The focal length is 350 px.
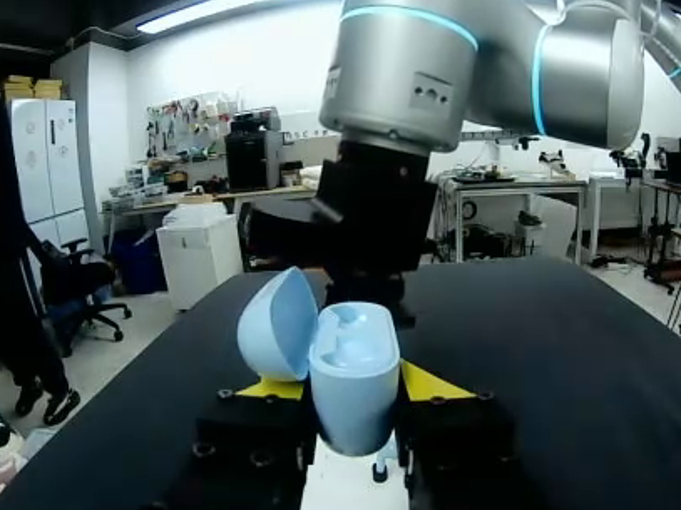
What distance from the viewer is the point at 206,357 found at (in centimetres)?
40.7

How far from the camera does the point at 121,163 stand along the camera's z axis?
3.19 meters

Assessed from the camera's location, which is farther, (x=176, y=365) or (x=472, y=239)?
(x=472, y=239)

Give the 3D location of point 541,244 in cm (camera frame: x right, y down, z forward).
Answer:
(163.0, -6.1, 255.0)

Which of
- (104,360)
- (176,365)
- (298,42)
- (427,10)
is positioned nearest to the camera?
(427,10)

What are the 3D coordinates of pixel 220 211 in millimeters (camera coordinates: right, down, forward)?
(-798, -278, 2229)

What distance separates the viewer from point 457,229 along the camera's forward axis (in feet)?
7.55

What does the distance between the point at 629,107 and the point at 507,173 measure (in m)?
2.37

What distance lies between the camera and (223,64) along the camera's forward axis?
2972mm

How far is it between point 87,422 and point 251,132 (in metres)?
2.63

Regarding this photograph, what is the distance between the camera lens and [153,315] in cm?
235.3

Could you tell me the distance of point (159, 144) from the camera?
323.3 cm

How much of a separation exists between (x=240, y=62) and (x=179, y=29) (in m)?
0.93

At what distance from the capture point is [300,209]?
0.716 ft

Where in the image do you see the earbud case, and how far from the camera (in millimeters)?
[352, 377], 88 millimeters

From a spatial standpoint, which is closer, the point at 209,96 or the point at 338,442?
the point at 338,442

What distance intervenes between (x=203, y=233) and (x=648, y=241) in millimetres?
3954

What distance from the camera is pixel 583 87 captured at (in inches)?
6.77
